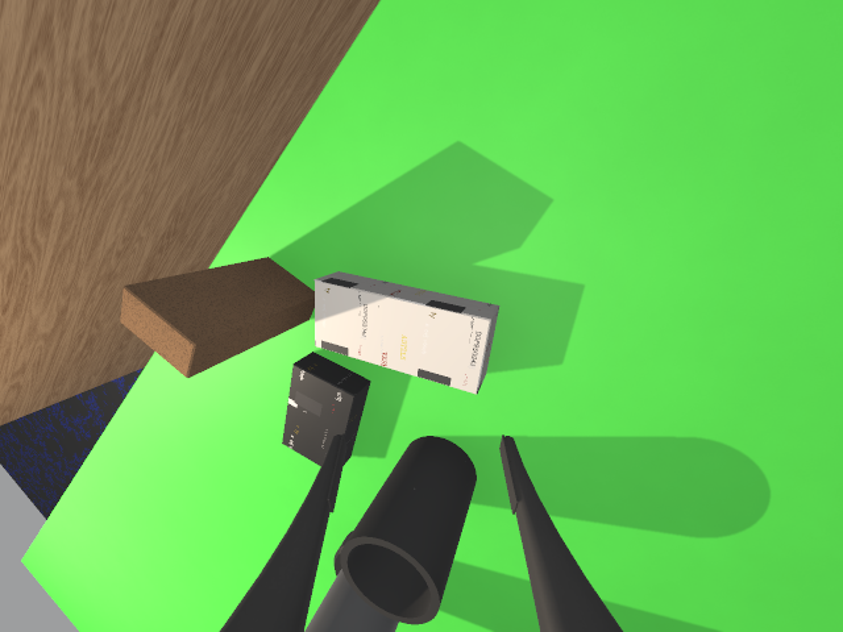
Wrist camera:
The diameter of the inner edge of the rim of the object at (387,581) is 5.2 cm.
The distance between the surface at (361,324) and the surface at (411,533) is 12.3 cm.
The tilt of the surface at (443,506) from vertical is 1 deg.
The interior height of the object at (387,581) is 8.6 cm.
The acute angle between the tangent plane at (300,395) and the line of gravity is 90 deg.
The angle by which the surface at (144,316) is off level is 0 deg.
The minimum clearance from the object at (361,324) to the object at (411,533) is 6.4 cm.
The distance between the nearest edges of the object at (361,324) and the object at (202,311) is 1.6 cm.
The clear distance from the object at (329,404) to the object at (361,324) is 2.7 cm.
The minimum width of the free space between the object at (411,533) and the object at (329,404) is 4.4 cm.
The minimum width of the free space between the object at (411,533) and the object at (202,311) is 12.6 cm.
